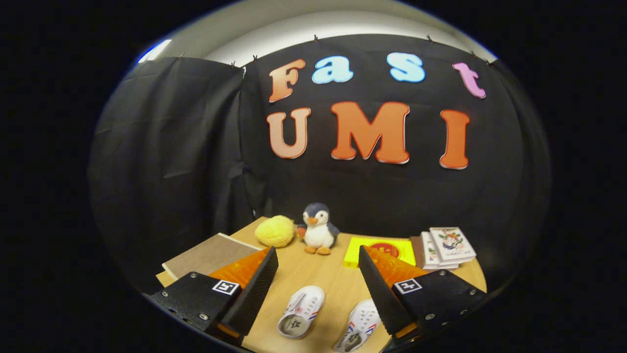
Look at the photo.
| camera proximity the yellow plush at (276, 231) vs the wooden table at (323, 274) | the wooden table |
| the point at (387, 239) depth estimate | 59.0 cm |
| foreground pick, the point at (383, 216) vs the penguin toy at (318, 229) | the penguin toy at (318, 229) |
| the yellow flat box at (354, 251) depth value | 51.4 cm |
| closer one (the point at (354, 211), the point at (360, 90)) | the point at (360, 90) |
